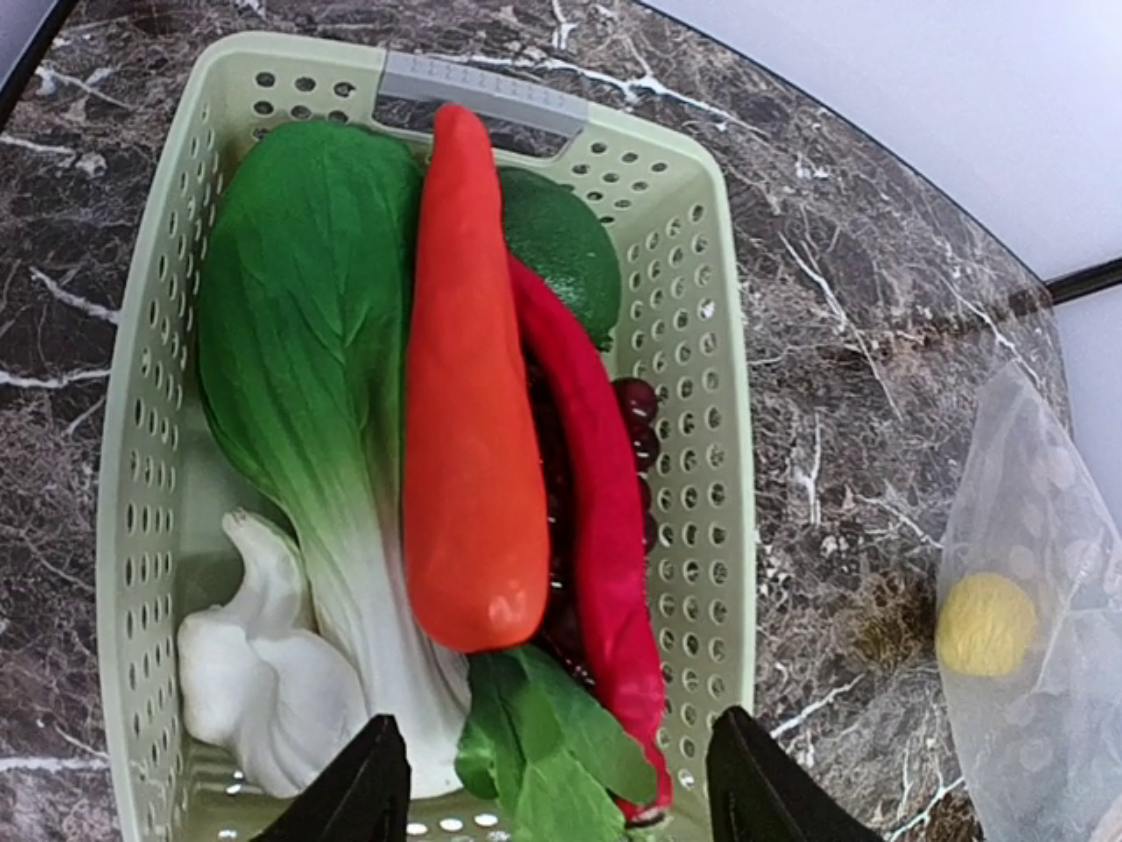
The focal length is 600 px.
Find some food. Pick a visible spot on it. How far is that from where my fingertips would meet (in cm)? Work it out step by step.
Where the fingertips would meet: at (560, 742), depth ≈ 9.2 cm
Food: at (477, 535), depth ≈ 15.4 cm
Forward = object depth − fingertip depth = 15.4 − 9.2 = 6.2 cm
Right of the fingertips ≈ -2.0 cm
Down from the fingertips ≈ -2.5 cm
Straight-line distance = √(forward² + right² + down²) = √(6.2² + (-2.0)² + (-2.5)²) = 7.0 cm
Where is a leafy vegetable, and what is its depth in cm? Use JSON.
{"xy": [544, 749], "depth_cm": 14.9}
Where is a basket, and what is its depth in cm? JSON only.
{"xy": [169, 565], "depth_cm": 18.0}
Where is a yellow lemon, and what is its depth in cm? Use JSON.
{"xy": [987, 618], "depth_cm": 32.6}
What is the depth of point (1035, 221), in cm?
56.5
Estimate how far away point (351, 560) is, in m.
0.173
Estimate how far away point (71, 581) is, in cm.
17.7
